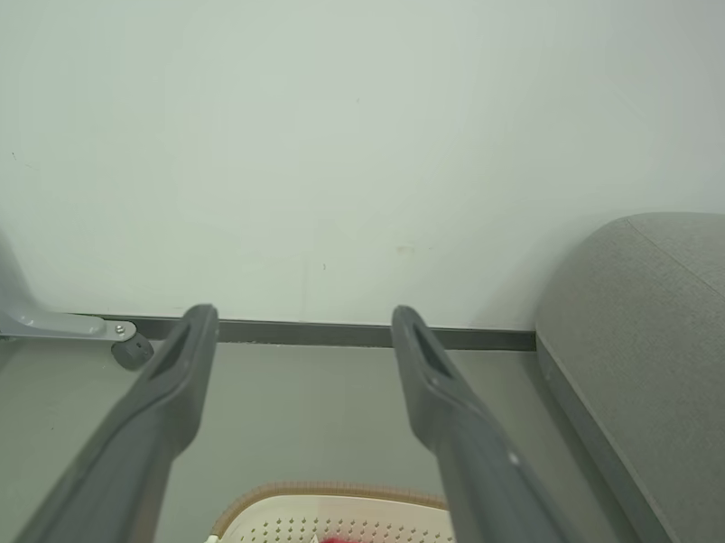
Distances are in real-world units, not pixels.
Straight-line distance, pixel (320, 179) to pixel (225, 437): 0.408 m.
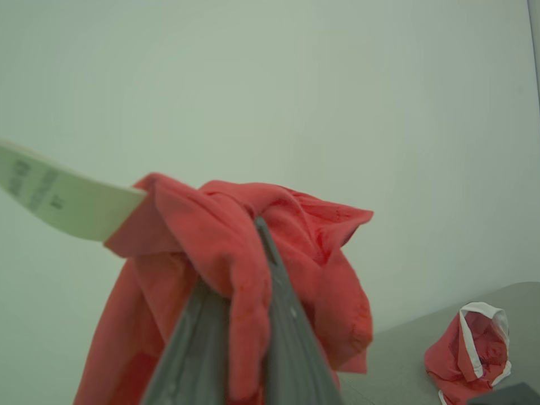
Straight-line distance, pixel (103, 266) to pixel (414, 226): 0.872 m.
